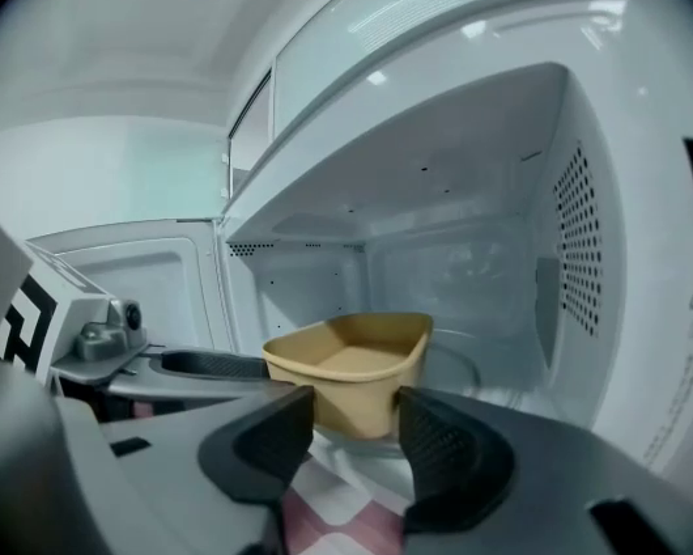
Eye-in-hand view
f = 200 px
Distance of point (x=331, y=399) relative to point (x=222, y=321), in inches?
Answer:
Around 7.0 inches.
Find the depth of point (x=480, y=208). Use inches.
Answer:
Around 8.4 inches.
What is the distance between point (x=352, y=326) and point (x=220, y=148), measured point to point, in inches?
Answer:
Around 81.4 inches.
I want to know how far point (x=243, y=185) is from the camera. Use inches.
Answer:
Around 5.9 inches.
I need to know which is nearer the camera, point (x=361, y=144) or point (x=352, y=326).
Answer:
Point (x=361, y=144).
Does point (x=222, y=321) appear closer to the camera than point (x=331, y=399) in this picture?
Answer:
No.
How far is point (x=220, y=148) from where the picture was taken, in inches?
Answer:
Around 56.8 inches.
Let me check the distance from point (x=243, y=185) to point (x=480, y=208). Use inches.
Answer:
Around 10.3 inches.
